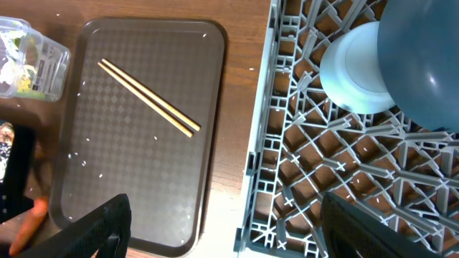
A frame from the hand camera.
**Question:** Relative to the gripper, how far over to the left or right is the dark brown serving tray at (x=128, y=155)?
**Answer:** left 7.2 inches

**Question:** Estimate how much forward motion is left before the fingertips come level with the dark brown serving tray at (x=128, y=155).
**Answer:** 11.5 inches

